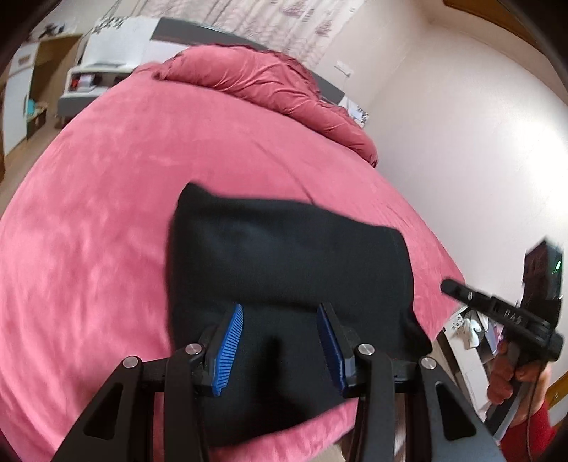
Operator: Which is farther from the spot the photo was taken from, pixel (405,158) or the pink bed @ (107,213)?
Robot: pixel (405,158)
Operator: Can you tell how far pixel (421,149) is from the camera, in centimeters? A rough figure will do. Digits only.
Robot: 168
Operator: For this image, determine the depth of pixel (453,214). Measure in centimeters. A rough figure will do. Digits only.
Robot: 146
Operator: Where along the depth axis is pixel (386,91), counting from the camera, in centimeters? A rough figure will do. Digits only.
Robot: 192
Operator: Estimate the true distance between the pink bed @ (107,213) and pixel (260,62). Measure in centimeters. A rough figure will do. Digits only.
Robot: 107
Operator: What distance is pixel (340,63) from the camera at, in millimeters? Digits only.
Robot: 1507
